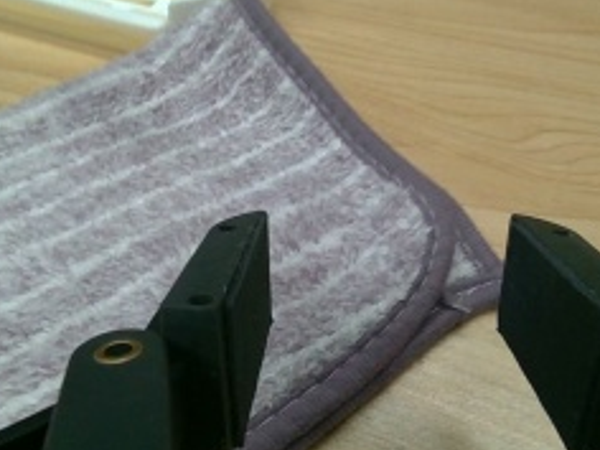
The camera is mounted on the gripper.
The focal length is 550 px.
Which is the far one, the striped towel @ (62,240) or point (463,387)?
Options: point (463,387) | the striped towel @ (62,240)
the striped towel @ (62,240)
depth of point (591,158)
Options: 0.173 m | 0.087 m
0.173 m
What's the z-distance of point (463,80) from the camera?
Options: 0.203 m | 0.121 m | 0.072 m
0.203 m
